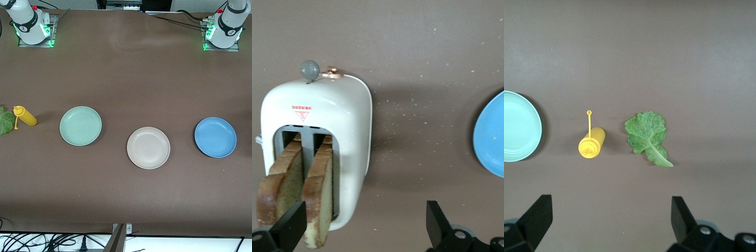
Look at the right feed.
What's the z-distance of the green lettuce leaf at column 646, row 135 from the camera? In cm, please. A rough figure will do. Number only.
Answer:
56
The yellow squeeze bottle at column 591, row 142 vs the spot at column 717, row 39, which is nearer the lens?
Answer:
yellow squeeze bottle at column 591, row 142
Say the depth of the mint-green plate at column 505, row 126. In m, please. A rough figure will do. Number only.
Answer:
0.56
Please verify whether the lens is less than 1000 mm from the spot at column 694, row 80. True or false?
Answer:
True
